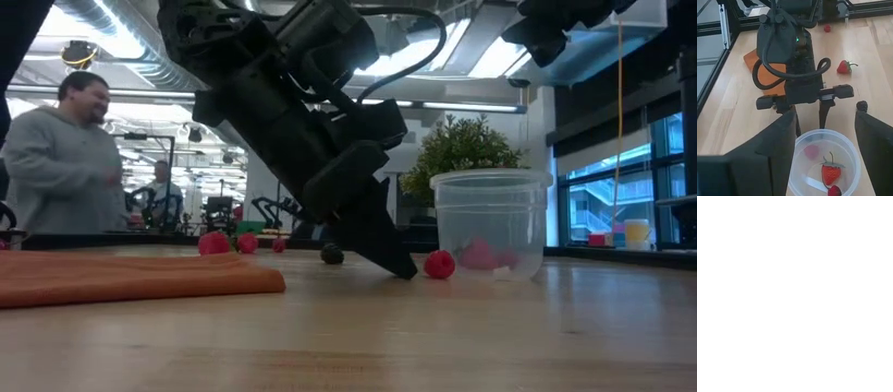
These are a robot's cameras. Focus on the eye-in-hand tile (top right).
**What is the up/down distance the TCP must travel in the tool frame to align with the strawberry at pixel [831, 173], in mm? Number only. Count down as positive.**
174

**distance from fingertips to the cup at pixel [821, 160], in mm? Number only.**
239

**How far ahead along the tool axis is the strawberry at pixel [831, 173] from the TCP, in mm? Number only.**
141

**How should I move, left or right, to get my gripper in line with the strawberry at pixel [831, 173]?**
right

